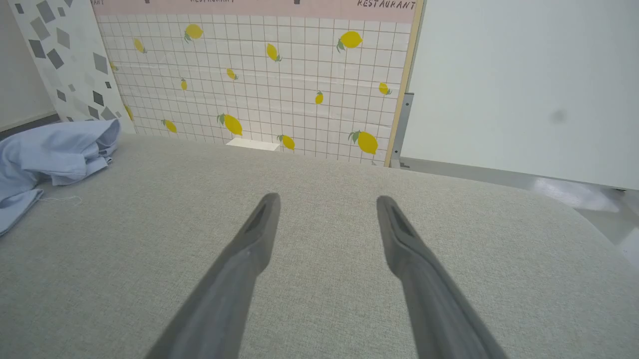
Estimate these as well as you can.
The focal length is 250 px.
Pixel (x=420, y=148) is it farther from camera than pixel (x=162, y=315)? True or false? true
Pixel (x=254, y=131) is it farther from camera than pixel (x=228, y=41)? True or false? true
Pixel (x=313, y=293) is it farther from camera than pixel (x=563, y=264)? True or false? false
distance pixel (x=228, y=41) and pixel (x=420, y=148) ~36 inches
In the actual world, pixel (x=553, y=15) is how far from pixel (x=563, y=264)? ~37 inches
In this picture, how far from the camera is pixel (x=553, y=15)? ~31 inches
